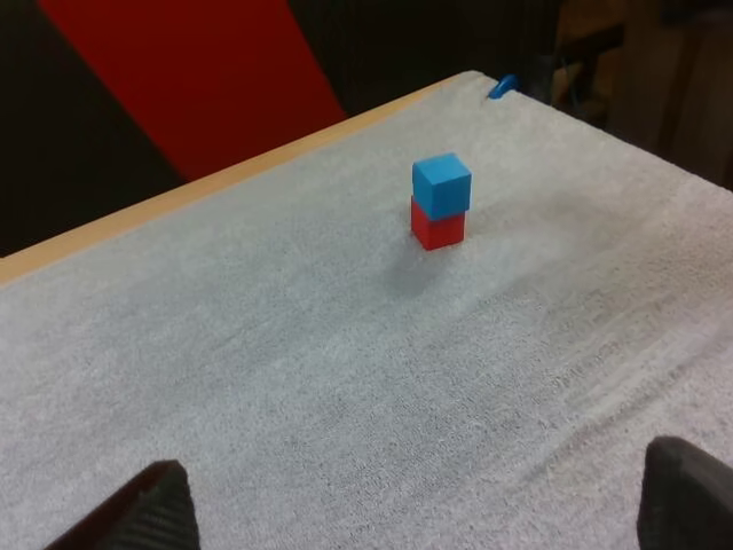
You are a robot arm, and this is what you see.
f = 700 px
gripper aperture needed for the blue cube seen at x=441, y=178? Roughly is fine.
about 5cm
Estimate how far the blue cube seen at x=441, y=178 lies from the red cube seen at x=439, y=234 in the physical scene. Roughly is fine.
about 6cm
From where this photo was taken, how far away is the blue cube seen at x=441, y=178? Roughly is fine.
about 61cm
